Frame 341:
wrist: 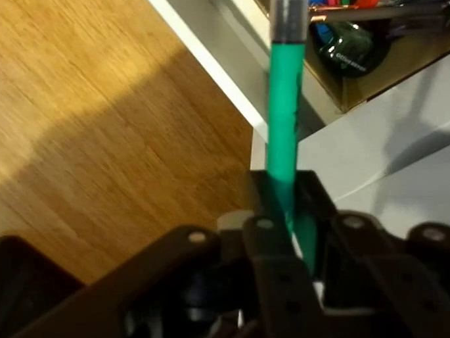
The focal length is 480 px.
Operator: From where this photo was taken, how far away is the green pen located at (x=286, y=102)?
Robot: Approx. 15.6 centimetres
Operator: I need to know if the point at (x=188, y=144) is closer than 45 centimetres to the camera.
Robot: No
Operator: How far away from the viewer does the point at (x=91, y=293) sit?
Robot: Approx. 10.0 centimetres
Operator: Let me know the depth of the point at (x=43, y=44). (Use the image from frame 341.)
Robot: Approx. 90.9 centimetres
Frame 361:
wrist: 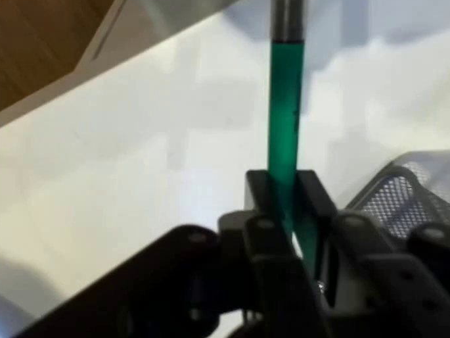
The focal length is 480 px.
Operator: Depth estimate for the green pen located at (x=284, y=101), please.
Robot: Approx. 15.9 centimetres
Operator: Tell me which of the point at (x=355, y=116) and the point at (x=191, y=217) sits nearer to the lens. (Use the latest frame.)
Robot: The point at (x=355, y=116)
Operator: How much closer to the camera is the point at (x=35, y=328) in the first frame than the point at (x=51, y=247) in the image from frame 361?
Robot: 24.0 centimetres
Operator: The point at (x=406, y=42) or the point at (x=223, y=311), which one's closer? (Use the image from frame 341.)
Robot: The point at (x=223, y=311)
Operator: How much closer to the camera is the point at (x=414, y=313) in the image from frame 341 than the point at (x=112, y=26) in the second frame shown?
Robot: 32.4 centimetres
